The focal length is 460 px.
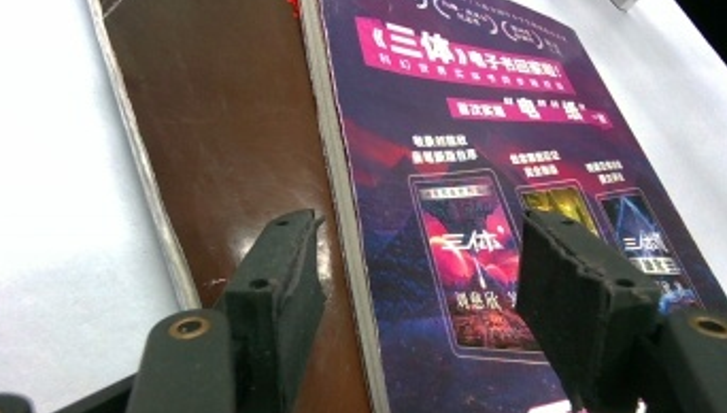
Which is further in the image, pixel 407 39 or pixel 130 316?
pixel 407 39

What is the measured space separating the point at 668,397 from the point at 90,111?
14.1 centimetres

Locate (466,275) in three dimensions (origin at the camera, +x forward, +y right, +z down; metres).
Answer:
(0.138, 0.031, 0.021)

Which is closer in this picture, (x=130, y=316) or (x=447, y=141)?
(x=130, y=316)

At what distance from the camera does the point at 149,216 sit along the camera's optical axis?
0.386ft

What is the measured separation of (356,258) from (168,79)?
73mm

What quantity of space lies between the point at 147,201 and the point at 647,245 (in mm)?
186

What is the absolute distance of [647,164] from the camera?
0.220m

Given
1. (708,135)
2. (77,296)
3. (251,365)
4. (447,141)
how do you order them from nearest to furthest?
(251,365) < (77,296) < (447,141) < (708,135)

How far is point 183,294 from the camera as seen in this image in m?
0.104

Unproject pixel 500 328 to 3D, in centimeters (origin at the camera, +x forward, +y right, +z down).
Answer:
(13.4, 4.1, 3.6)

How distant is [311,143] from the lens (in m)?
0.147

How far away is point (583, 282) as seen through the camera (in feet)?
0.247

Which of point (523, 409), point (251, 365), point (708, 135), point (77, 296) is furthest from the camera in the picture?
point (708, 135)

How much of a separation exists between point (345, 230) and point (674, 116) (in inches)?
11.82

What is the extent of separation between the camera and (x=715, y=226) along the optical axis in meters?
0.262

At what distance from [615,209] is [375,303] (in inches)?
5.01

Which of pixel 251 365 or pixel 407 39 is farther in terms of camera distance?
pixel 407 39

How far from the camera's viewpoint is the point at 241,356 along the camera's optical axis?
68mm

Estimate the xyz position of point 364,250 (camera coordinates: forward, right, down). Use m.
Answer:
(0.126, 0.000, 0.012)

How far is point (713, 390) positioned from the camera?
51mm

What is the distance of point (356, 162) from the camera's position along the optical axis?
0.458 ft

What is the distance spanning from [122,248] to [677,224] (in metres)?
0.222
